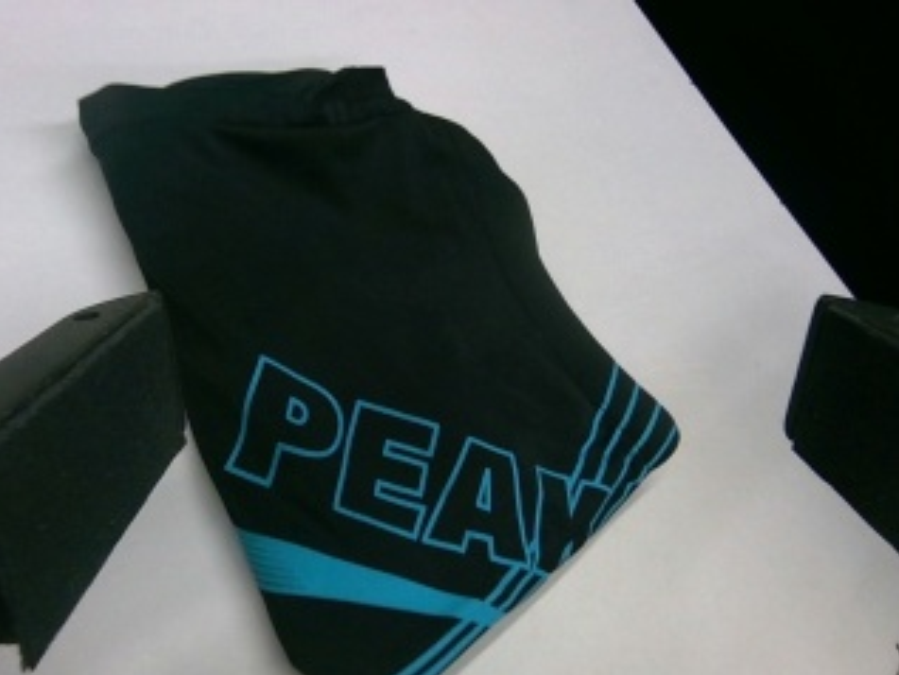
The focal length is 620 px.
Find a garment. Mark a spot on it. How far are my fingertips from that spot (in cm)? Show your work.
Where the fingertips would meet: at (466, 313), depth ~ 10.8 cm
Garment: at (429, 432), depth ~ 20.8 cm
Forward = object depth - fingertip depth = 20.8 - 10.8 = 10.0 cm
Right of the fingertips ~ -0.8 cm
Down from the fingertips ~ 3.6 cm
Straight-line distance = sqrt(forward**2 + right**2 + down**2) = sqrt(10.0**2 + (-0.8)**2 + 3.6**2) = 10.7 cm
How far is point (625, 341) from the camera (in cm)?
31.8
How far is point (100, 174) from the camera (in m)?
0.220
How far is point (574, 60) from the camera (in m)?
0.434
